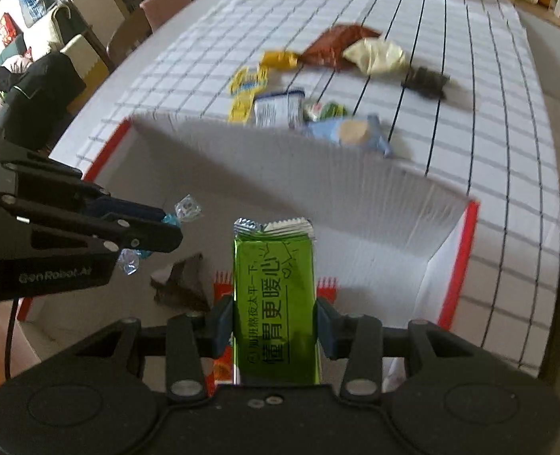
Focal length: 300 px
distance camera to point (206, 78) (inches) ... 16
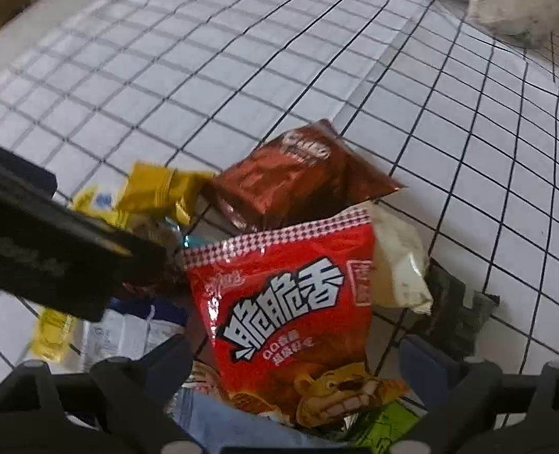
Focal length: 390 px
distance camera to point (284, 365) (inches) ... 7
